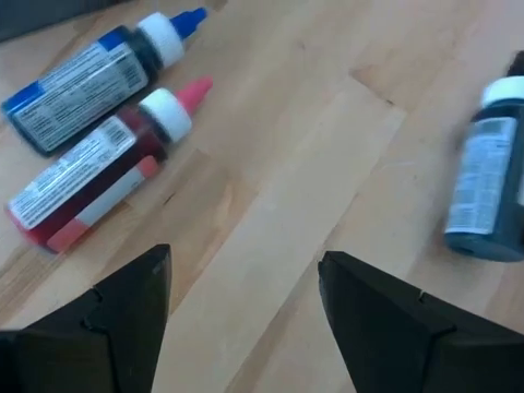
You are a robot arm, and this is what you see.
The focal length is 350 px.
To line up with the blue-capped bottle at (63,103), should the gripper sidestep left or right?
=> left
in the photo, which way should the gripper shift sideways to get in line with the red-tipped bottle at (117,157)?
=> left
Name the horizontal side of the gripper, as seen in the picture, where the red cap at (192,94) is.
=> left
